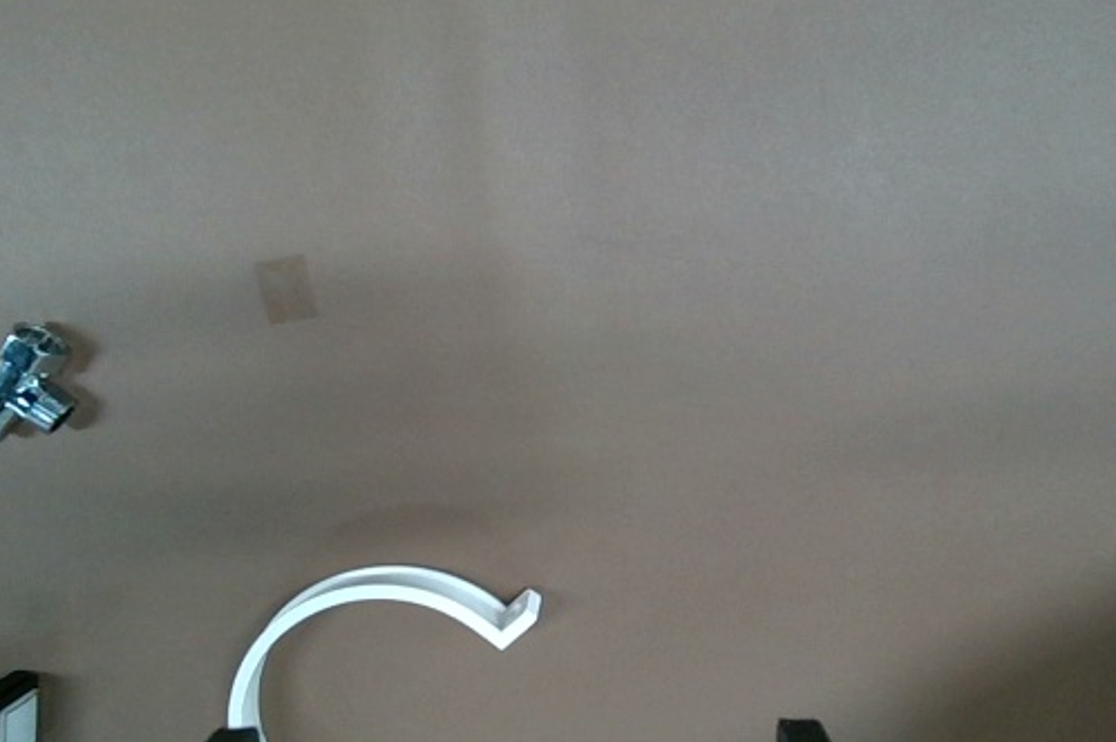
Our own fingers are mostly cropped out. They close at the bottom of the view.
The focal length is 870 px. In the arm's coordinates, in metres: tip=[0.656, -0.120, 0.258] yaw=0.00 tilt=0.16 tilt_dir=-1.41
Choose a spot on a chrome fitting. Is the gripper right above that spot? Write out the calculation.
Chrome fitting: pixel (19, 381)
Going straight down, the gripper lands at: (542, 407)
Offset right in the picture: about -0.239 m
Offset up in the picture: about 0.023 m
Picture right, in the arm's axes = (cos(yaw), sin(yaw)) = (cos(0.00), sin(0.00)) = (1.000, 0.000)
Picture up, in the arm's axes = (-sin(yaw), cos(yaw)) = (0.000, 1.000)
Move = offset right * picture right + offset up * picture up = -0.239 * (1.000, 0.000) + 0.023 * (0.000, 1.000) = (-0.239, 0.023) m
New position = tip + move = (0.656, -0.120) + (-0.239, 0.023) = (0.417, -0.097) m
Length of the move = sqrt((-0.239)^2 + 0.023^2) = 0.240 m
Lined up (within 0.02 m)? 0.240 >= 0.02, so no
